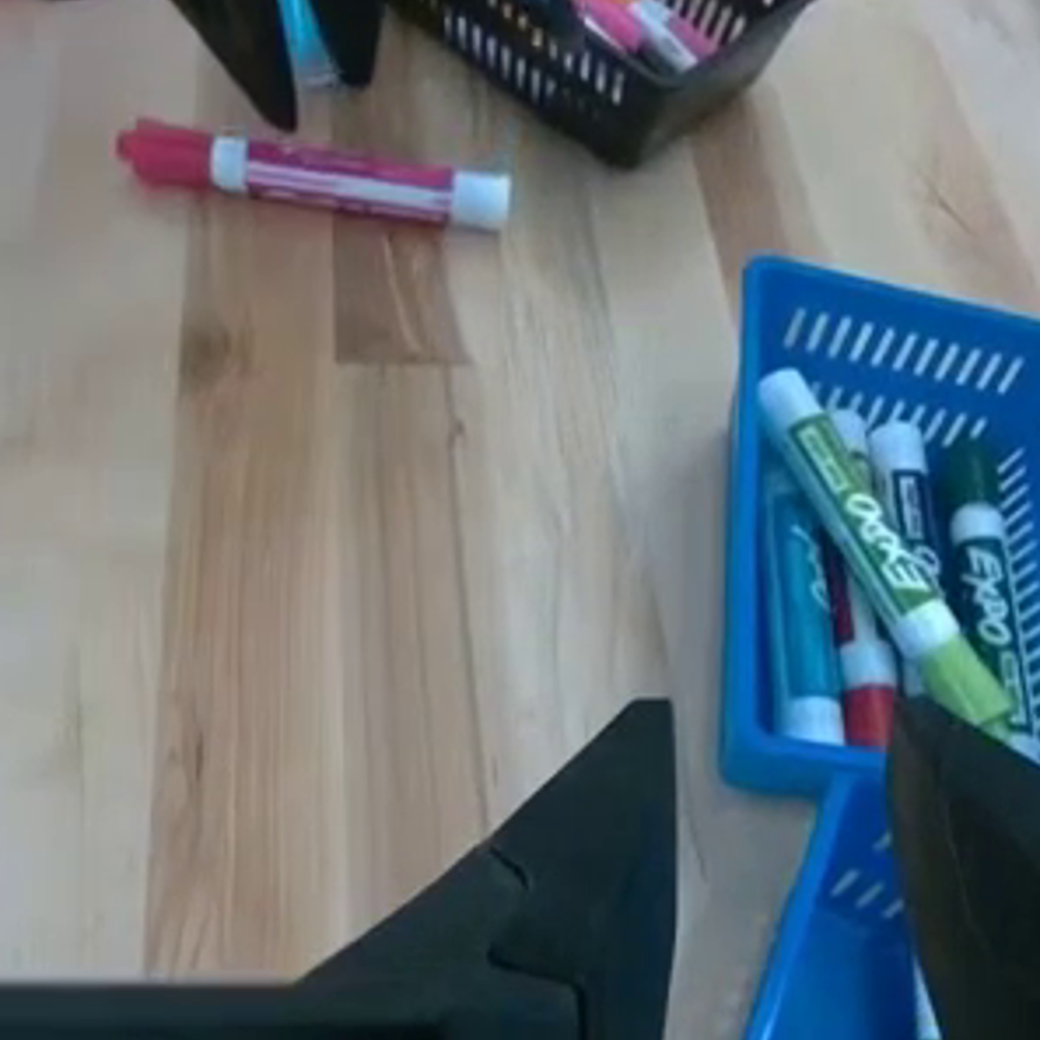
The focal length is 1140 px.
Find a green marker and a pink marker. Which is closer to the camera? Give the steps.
Green marker: pixel (884, 565), depth ~ 30.6 cm
Pink marker: pixel (183, 155), depth ~ 34.9 cm
Depths: 30.6 < 34.9
Closer to the camera: green marker
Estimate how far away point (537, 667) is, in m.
0.306
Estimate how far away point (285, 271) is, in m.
0.353
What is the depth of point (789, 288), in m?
0.330
